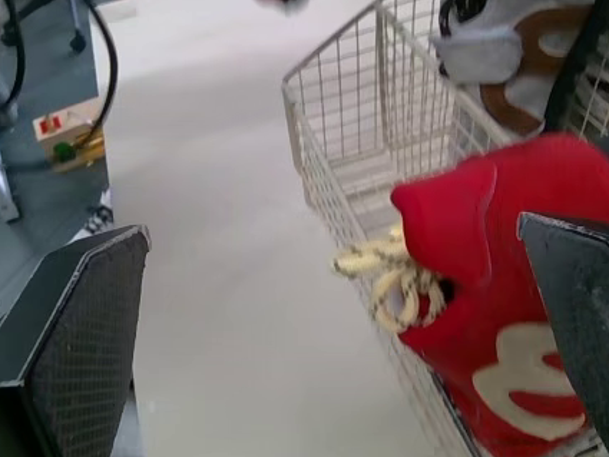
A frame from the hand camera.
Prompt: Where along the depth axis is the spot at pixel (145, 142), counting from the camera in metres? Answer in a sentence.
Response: It's about 0.492 metres away.

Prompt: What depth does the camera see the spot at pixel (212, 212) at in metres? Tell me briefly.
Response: Maybe 0.428 metres.

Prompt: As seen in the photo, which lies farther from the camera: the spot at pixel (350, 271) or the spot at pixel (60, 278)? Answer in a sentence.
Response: I'd go with the spot at pixel (350, 271).

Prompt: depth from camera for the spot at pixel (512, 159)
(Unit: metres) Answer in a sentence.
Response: The spot at pixel (512, 159) sits about 0.147 metres away.

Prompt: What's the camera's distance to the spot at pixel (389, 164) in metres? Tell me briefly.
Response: Depth: 0.412 metres.

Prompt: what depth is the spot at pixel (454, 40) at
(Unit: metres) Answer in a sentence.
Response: It's roughly 0.222 metres from the lens.

